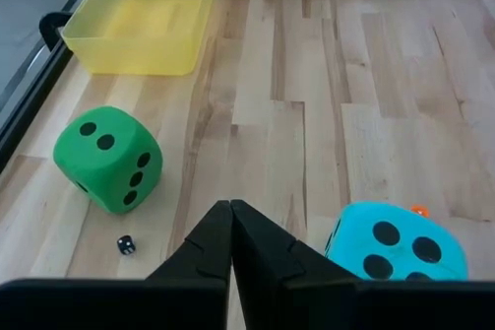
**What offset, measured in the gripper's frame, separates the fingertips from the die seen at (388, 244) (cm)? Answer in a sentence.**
To land the fingertips on the die seen at (388, 244), translate the gripper 11.5 centimetres to the right, 7.3 centimetres down and 8.3 centimetres forward.

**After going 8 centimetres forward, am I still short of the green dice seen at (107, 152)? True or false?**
true

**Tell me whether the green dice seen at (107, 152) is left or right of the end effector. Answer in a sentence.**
To center on the green dice seen at (107, 152), the arm must translate left.

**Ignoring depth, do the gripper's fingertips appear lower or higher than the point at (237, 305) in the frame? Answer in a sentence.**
In the frame, the gripper's fingertips appear higher than the point at (237, 305).

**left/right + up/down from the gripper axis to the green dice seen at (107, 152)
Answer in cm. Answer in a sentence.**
The in-plane displacement from the gripper axis to the green dice seen at (107, 152) amounts to 9.5 centimetres to the left and 4.0 centimetres down.

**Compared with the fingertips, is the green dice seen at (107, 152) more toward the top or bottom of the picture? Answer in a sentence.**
The green dice seen at (107, 152) is closer to the top edge than the fingertips.

